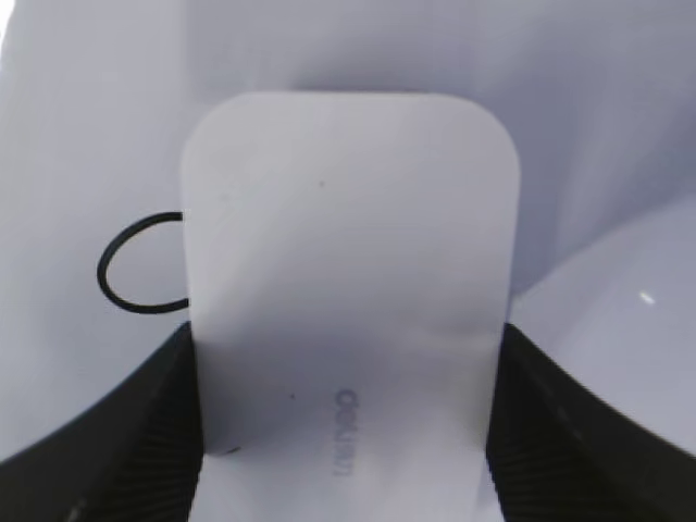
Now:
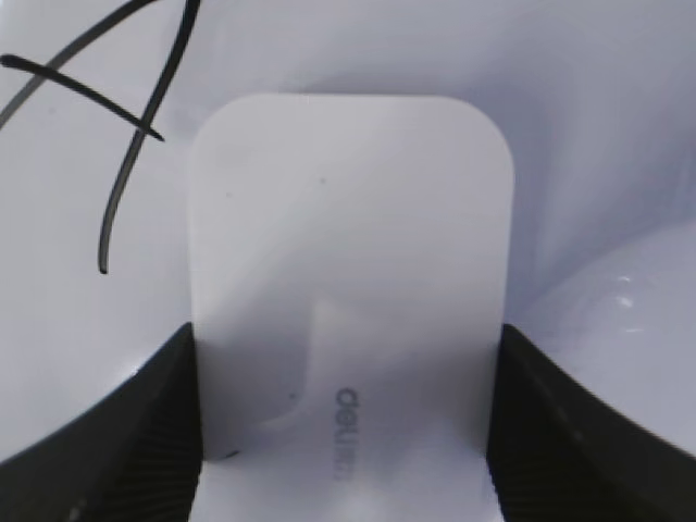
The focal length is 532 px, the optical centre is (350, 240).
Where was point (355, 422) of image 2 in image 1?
moved
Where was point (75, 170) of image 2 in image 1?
out of view
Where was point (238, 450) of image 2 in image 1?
moved
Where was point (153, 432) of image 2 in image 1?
on the gripper
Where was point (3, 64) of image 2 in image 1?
out of view
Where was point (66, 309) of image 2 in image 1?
out of view
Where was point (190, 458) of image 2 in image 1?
on the gripper
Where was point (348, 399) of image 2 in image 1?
moved
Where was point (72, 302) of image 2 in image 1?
out of view
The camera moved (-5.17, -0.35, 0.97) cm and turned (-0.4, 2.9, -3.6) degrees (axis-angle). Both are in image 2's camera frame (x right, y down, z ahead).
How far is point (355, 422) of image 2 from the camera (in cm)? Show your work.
Match in image 1: it moved, so can't triangulate
Depth by eye ≈ 11.0 cm
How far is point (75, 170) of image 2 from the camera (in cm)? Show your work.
Match in image 1: out of view, so can't triangulate
Depth by eye ≈ 12.5 cm
